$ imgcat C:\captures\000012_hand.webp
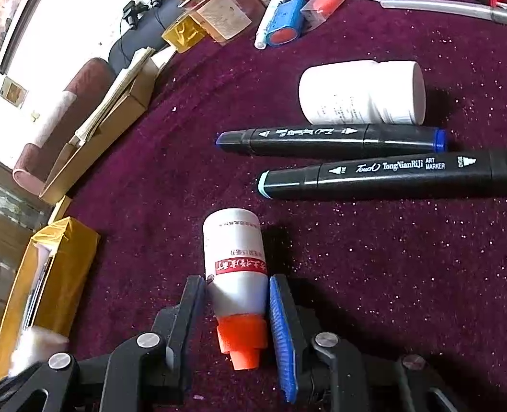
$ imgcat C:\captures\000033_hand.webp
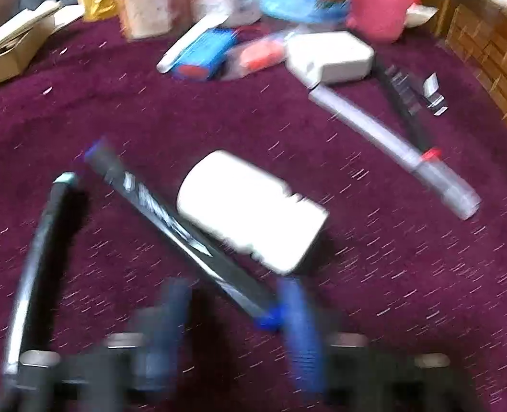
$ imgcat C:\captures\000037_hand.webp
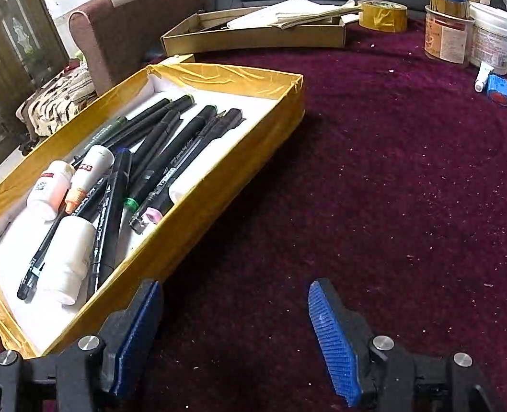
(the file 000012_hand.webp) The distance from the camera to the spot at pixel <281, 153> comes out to 16.1cm.
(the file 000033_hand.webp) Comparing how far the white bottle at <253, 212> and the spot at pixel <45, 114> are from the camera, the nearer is the white bottle at <253, 212>.
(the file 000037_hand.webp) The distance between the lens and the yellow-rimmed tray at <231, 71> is 29.6cm.
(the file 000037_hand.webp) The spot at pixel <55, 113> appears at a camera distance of 156.4cm.
